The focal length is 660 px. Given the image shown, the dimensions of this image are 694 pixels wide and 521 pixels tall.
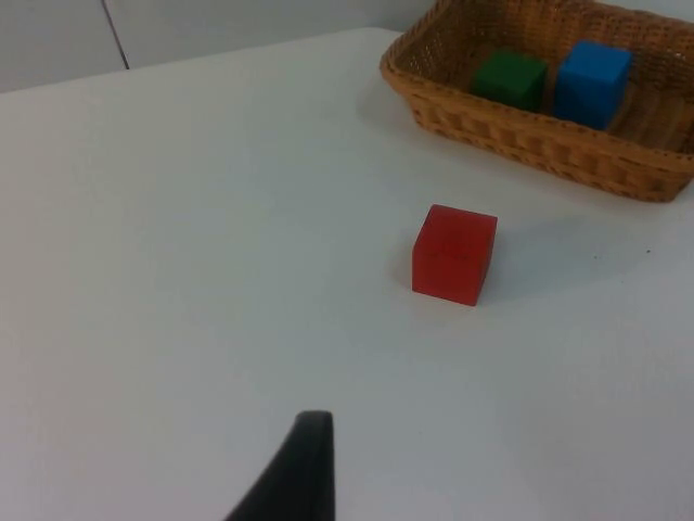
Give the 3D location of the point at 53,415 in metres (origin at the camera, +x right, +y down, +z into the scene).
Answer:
(-0.202, 0.096, 0.455)

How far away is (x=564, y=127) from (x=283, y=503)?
491mm

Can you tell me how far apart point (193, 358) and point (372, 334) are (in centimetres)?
13.0

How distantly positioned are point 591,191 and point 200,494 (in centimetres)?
39.0

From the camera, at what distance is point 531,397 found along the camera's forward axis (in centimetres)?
44.1

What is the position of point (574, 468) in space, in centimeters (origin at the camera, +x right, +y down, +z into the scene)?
(13.6, 11.9, 40.9)

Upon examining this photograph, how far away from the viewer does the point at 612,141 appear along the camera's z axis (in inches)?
19.86

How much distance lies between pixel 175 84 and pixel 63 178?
0.164 metres

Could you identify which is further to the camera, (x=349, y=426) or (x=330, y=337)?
(x=330, y=337)

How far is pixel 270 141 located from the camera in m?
0.634

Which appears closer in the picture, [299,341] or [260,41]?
[299,341]

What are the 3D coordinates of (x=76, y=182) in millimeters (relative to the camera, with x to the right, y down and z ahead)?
(-251, -82, 613)

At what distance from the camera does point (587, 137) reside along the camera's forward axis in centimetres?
51.0

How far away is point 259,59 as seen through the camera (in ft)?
2.388

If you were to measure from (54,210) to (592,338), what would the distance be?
1.503 ft

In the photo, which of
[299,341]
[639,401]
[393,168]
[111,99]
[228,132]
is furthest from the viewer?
[111,99]

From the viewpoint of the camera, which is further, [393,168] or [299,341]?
[393,168]

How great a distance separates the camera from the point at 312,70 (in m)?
0.709

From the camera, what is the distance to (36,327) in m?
0.506

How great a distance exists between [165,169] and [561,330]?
0.376m

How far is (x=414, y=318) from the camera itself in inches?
19.26

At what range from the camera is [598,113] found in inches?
22.83

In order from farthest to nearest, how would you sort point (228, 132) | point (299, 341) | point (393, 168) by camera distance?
point (228, 132), point (393, 168), point (299, 341)
